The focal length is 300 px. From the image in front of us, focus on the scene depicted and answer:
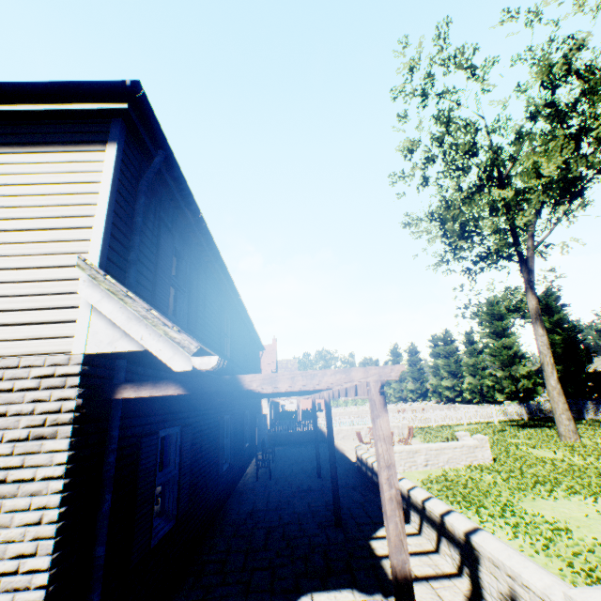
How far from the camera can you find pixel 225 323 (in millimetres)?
11578

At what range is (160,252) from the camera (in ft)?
17.1

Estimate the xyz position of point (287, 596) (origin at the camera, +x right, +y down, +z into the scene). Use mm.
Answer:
(-197, 4598, 4664)

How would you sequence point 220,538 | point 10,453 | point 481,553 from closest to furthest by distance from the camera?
1. point 10,453
2. point 481,553
3. point 220,538

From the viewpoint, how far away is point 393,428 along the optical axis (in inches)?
852

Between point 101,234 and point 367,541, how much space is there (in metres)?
7.42

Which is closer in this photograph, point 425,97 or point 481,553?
point 481,553

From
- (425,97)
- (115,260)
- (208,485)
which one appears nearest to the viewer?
(115,260)

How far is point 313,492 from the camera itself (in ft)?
32.1

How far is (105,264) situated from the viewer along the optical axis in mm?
3611

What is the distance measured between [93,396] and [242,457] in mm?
11180

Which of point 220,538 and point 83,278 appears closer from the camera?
point 83,278

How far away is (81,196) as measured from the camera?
3770 millimetres

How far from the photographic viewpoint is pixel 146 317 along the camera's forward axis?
3115mm

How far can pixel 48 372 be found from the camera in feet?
10.2

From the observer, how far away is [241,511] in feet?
28.0

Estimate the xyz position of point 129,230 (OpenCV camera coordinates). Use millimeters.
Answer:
(-2422, -989, 4246)

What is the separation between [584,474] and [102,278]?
1437 cm

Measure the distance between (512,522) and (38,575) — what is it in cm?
901

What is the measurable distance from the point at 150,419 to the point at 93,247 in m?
2.67

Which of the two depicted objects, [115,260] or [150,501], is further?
[150,501]

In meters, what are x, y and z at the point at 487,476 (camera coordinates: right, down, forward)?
(6.49, 6.10, 10.41)

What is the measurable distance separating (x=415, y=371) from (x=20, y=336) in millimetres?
59402
